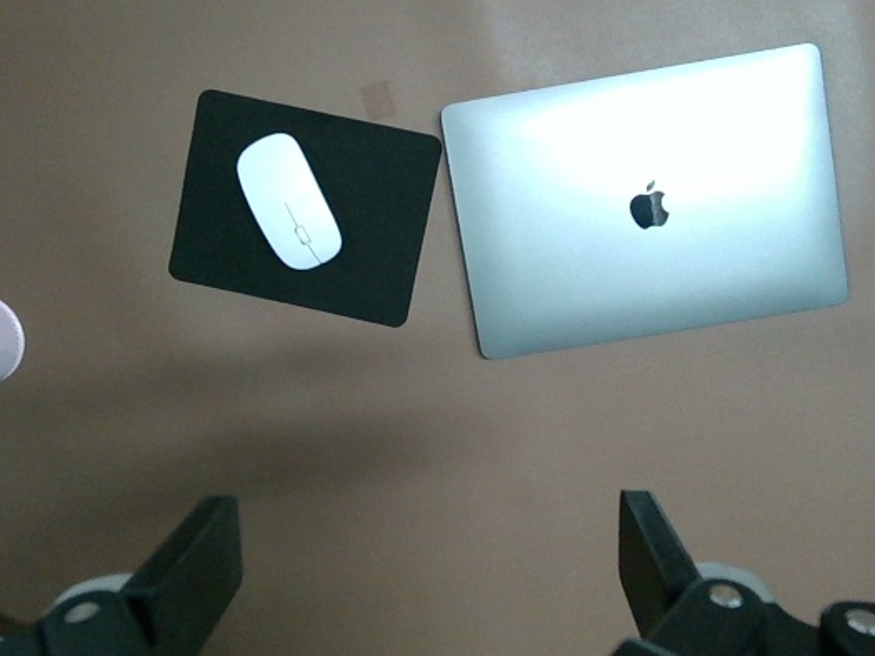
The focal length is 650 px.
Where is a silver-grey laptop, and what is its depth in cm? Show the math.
Location: (652, 202)
Endpoints: (460, 234), (831, 172)
Apparent size = √((831 − 460)² + (234 − 172)²) = 376 px
Physical size ≈ 30.2 cm
Depth = focal length × physical size / apparent size = 650 × 30.2 / 376 = 52.2 cm
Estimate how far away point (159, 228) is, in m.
0.55
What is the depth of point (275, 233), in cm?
52.0
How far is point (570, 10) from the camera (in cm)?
51.5
